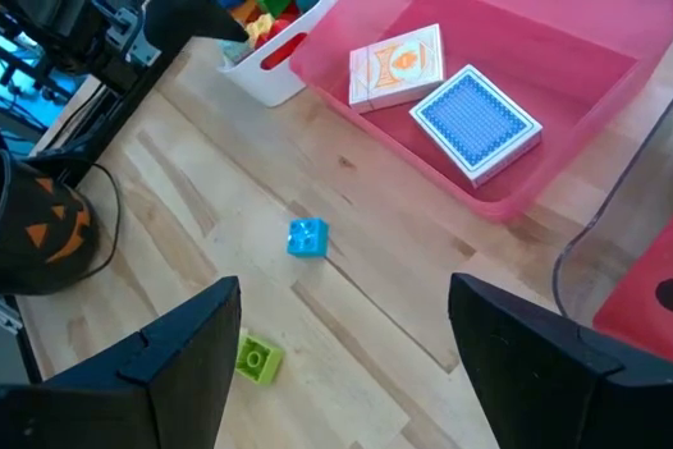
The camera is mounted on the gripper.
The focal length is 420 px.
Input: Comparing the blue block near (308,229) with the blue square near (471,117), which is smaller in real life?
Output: The blue block
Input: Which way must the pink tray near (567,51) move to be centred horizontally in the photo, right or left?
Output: Left
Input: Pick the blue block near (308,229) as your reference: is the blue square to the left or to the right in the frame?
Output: Right
